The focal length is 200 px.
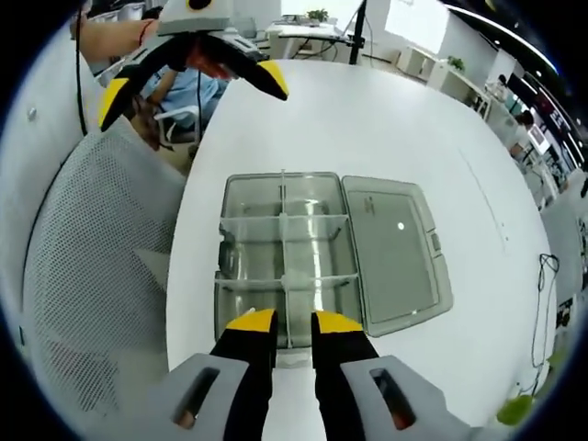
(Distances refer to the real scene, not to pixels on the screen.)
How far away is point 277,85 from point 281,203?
131 millimetres

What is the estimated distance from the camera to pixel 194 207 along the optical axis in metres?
0.226

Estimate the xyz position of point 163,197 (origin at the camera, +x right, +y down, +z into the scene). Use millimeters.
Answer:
(-173, -36, 215)

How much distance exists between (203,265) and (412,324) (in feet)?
0.727

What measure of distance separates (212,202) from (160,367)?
217 mm

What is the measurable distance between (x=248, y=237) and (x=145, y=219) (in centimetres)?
13.7

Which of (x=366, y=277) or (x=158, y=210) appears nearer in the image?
(x=366, y=277)

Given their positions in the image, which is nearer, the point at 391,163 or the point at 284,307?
the point at 284,307

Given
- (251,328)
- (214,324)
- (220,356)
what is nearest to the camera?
(220,356)

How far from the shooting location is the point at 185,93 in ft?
2.190

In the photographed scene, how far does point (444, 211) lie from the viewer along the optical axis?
0.238 metres

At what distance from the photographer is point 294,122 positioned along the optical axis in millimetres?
309

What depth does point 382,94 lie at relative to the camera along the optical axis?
0.408 m

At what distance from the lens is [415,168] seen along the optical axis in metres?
0.275

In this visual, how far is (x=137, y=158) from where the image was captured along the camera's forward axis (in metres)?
0.171

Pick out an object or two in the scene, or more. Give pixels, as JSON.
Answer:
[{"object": "mesh chair", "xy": [101, 257]}]

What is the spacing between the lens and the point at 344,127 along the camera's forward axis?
0.310 metres

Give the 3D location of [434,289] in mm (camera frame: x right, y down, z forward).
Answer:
(151, 70, 162)
